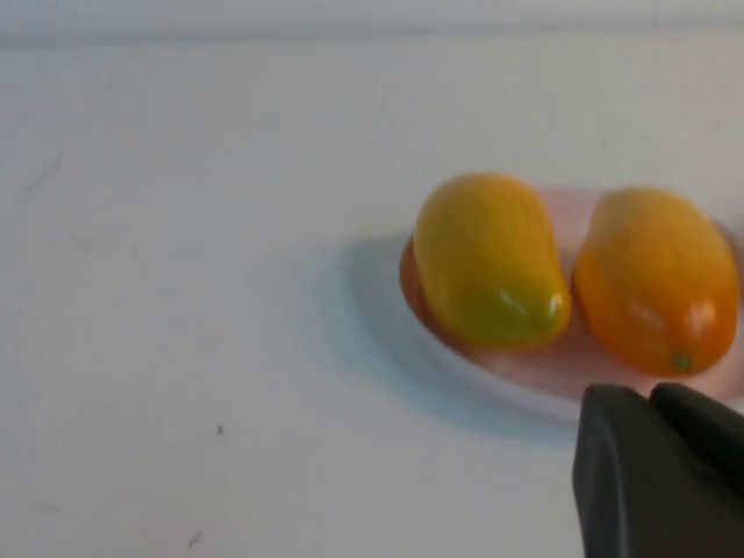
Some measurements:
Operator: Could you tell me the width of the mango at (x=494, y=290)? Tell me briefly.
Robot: It measures about 61 mm.
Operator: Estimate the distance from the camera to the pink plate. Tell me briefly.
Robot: I'd say 300 mm.
